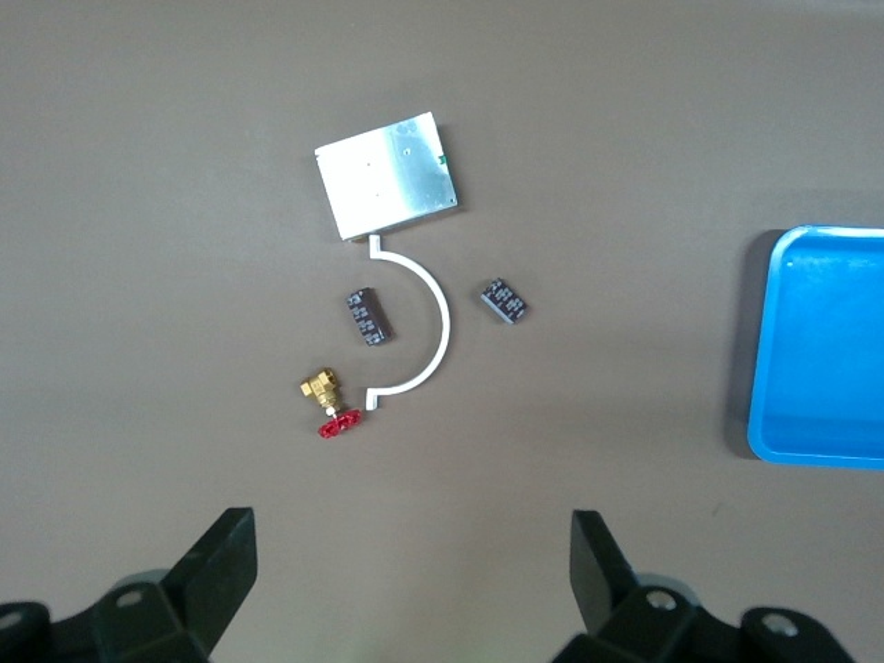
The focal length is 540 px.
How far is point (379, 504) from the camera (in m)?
0.653
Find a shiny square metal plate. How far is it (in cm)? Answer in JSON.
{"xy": [384, 176], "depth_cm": 56.2}
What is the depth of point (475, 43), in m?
0.576
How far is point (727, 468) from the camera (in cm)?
63.0
